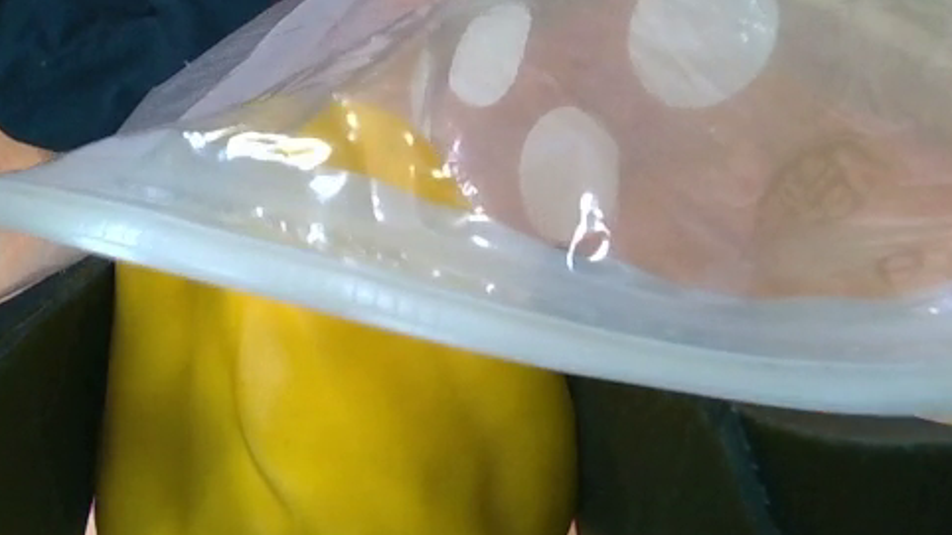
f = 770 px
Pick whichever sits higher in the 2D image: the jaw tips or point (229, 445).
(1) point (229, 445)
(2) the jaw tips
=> (2) the jaw tips
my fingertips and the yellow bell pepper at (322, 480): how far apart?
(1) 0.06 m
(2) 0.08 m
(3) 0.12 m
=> (1) 0.06 m
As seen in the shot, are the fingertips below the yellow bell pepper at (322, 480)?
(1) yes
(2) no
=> (2) no
